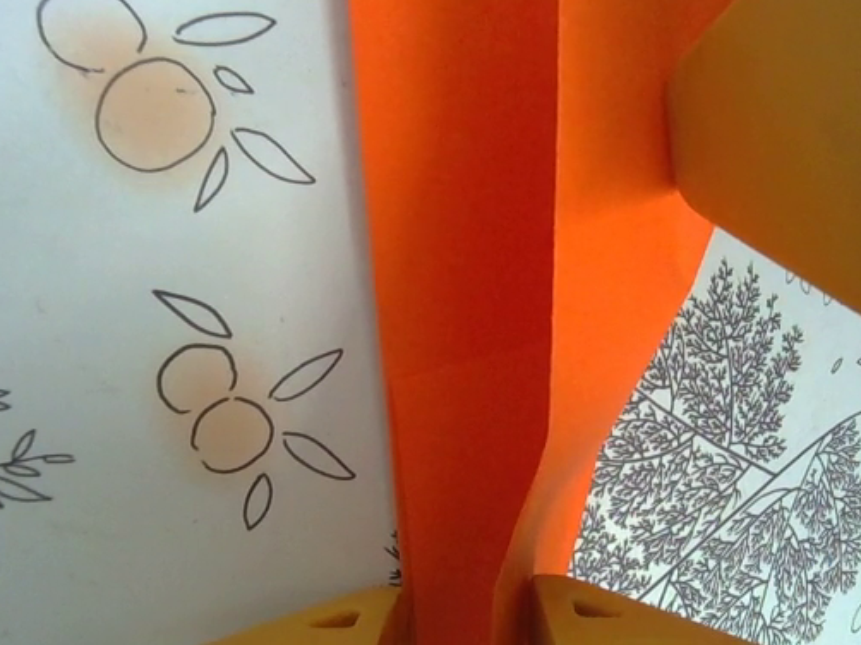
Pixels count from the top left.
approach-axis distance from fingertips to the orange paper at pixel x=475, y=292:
1.4 cm
